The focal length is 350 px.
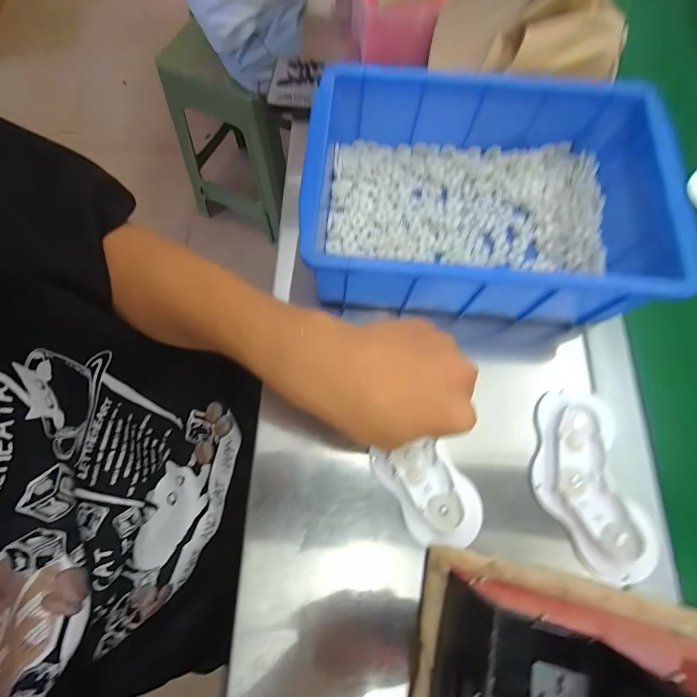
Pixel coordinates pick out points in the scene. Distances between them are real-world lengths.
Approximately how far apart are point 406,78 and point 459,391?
29.1 cm

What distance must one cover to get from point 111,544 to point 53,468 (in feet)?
0.292

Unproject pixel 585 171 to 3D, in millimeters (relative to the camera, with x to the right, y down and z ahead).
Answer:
(237, -178, 376)

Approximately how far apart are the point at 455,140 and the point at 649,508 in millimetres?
381

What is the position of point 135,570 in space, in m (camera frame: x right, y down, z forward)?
(-0.184, 0.191, 0.283)

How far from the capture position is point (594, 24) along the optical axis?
37.4 centimetres

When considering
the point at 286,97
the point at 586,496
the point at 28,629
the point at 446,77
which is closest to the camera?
the point at 28,629

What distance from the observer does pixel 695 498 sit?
19.27 inches

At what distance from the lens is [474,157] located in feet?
1.267

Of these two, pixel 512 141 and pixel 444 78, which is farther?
pixel 512 141

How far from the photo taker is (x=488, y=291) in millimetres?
292

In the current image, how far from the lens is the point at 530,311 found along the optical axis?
0.324 m

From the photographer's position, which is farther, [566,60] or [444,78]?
[566,60]

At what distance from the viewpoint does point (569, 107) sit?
0.347 meters

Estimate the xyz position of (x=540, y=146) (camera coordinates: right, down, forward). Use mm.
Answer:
(196, -206, 383)

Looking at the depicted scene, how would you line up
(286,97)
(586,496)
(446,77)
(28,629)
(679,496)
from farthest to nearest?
(679,496) > (286,97) > (446,77) > (586,496) > (28,629)

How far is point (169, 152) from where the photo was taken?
4.941ft

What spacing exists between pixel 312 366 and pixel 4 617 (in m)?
0.235

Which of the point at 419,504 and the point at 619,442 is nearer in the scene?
the point at 419,504

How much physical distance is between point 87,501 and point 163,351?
0.143 meters

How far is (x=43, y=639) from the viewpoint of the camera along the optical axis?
0.216 metres

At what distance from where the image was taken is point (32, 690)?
21.1 cm
